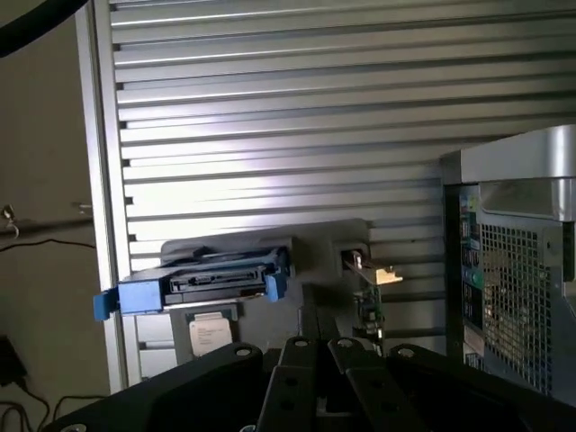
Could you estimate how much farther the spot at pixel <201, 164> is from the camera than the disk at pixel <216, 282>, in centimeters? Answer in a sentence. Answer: How much farther the spot at pixel <201, 164> is than the disk at pixel <216, 282> from the camera: 15.0 cm.
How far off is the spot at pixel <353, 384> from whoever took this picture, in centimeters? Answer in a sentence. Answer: The distance between the lens and the spot at pixel <353, 384> is 8.5 cm.
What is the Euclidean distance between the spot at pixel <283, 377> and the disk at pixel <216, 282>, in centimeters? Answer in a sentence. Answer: The vector from the spot at pixel <283, 377> to the disk at pixel <216, 282> has a length of 14.2 cm.
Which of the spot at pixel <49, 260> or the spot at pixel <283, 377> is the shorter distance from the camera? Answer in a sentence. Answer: Of the two, the spot at pixel <49, 260> and the spot at pixel <283, 377>, the one nearest the camera is the spot at pixel <283, 377>.
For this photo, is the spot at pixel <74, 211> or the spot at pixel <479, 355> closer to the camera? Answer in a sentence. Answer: Of the spot at pixel <74, 211> and the spot at pixel <479, 355>, the lower depth value goes to the spot at pixel <479, 355>.
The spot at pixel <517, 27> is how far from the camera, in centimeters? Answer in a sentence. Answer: In camera coordinates, the spot at pixel <517, 27> has a depth of 35.0 cm.
